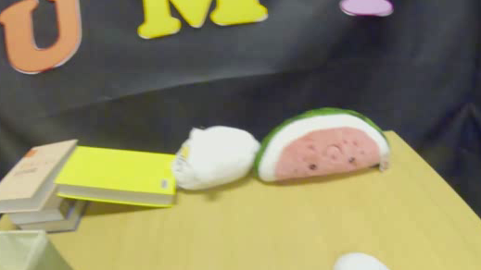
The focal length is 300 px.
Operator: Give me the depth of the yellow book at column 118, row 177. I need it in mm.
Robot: Roughly 561 mm
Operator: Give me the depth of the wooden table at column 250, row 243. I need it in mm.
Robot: Roughly 496 mm
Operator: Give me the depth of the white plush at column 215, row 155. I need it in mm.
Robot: Roughly 594 mm
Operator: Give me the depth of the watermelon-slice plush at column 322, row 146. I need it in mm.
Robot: Roughly 611 mm
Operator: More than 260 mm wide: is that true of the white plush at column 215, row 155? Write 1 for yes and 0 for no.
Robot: 0
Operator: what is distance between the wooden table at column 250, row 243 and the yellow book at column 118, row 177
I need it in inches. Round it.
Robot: Roughly 13 in
